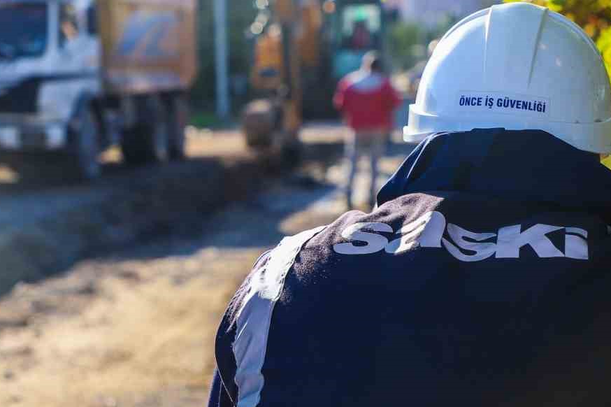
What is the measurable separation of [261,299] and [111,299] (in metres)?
8.52

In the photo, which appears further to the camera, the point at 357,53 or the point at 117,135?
the point at 357,53

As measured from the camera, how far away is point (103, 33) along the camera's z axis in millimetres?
17674

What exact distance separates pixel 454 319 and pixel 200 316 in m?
7.69

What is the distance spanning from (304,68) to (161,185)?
9.59 m

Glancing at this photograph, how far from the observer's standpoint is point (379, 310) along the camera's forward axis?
1.97 metres

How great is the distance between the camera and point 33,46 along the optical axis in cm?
1524

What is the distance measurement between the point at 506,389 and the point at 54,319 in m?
8.21

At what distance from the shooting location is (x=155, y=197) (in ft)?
54.2

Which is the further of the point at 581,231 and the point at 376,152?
the point at 376,152

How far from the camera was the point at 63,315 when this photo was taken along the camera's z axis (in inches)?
388

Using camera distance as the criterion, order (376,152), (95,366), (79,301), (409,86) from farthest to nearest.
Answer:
1. (409,86)
2. (376,152)
3. (79,301)
4. (95,366)

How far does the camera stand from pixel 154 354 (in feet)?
27.2

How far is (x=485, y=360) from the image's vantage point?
75.2 inches

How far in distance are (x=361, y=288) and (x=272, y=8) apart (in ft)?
60.0

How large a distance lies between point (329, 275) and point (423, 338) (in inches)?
8.8

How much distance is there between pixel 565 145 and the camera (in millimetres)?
2138

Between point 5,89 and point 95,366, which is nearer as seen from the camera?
point 95,366

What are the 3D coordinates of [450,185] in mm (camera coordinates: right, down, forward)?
(273, -34, 2157)

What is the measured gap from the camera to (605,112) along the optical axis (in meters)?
2.64

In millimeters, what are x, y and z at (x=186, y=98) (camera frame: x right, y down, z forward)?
(-2386, -2092, 22780)

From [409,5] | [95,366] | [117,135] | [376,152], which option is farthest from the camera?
[409,5]

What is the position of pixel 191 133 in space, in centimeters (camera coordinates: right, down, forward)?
(-297, -183, 2963)
